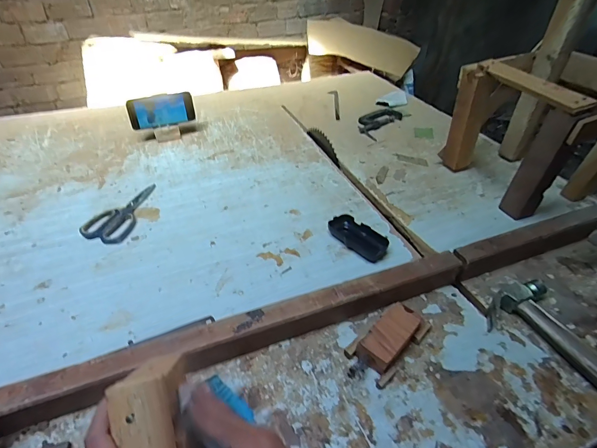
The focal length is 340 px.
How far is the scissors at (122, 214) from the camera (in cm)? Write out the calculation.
Opposite edges: (79, 229), (156, 186)
Real size parallel to the image plane ≈ 17.8 cm
Apparent size = √((156 - 79)² + (229 - 186)²) = 88 px
Distance from the camera = focal length × real size / apparent size = 340 × 17.8 / 88 = 68.8 cm
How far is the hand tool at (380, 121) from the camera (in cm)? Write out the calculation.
Opposite edges: (361, 133), (391, 108)
Real size parallel to the image plane ≈ 11.4 cm
Apparent size = √((391 - 361)² + (133 - 108)²) = 39 px
Distance from the camera = focal length × real size / apparent size = 340 × 11.4 / 39 = 99.4 cm
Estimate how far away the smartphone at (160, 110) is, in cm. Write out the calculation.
Opposite edges: (128, 116), (193, 105)
Real size parallel to the image plane ≈ 17.2 cm
Apparent size = √((193 - 128)² + (116 - 105)²) = 66 px
Distance from the camera = focal length × real size / apparent size = 340 × 17.2 / 66 = 88.6 cm
